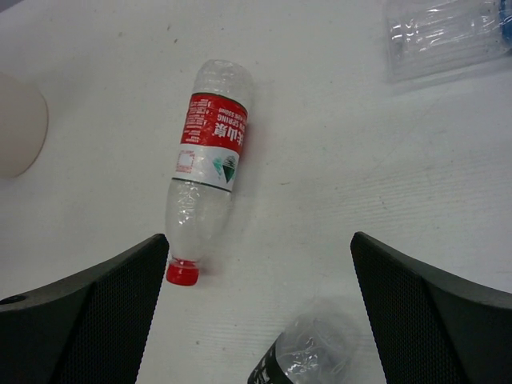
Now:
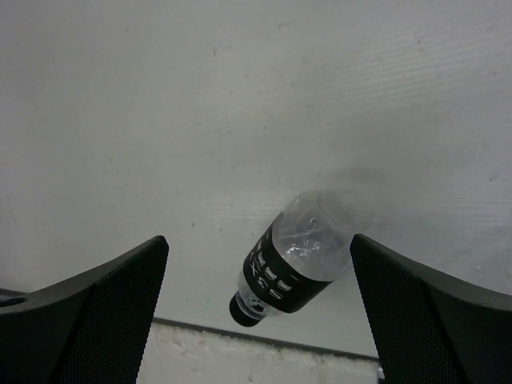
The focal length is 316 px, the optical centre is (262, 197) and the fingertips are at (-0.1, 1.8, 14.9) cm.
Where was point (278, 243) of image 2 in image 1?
[281, 360]
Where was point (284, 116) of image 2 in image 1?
[284, 250]
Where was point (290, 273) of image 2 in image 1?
out of view
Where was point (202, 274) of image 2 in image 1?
out of view
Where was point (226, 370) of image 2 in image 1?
out of view
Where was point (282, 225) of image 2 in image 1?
[284, 344]
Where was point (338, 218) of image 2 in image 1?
[332, 339]
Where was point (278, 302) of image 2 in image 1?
out of view
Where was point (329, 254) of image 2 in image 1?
[324, 371]
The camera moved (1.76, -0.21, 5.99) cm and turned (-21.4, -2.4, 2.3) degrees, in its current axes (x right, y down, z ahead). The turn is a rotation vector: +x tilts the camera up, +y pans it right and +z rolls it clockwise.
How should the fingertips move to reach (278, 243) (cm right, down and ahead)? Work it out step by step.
In image 1: (281, 360)
Lens distortion: small
Corrected for the turn = (281, 360) rotated by (21.4, 2.4, -2.3) degrees = (295, 229)
Parallax in x = 295 - 278 = 17 px
Pixels from centre = 295 - 262 = 33 px
Depth = (focal length * move right - pixels from centre * move ahead) / parallax = (316 * 1.76 - 33 * 5.99) / 17 = (556.16 - 197.67) / 17 = 358.49 / 17 = 21.1 cm
Right of the camera = (x - centre x) * depth / focal length = (278 - 262) * 21.1 / 316 = 1.1 cm
Down from the camera = (y - centre y) * depth / focal length = (243 - 197) * 21.1 / 316 = 3.1 cm
From the fingertips = (right, down, depth) - fingertips = (1.1, 3.1, 21.1) - (-0.1, 1.8, 14.9) = (1.2, 1.3, 6.2) cm
Is that point where the fingertips would close? no
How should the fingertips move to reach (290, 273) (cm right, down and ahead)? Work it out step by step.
In image 1: out of view, so can't triangulate
Depth: about 20.4 cm
Right of the camera = (x - centre x) * depth / focal length = (290 - 262) * 20.4 / 316 = 1.8 cm
Down from the camera = (y - centre y) * depth / focal length = (273 - 197) * 20.4 / 316 = 4.9 cm
From the fingertips = (right, down, depth) - fingertips = (1.8, 4.9, 20.4) - (-0.1, 1.8, 14.9) = (1.9, 3.1, 5.5) cm
Is that point where the fingertips would close? no
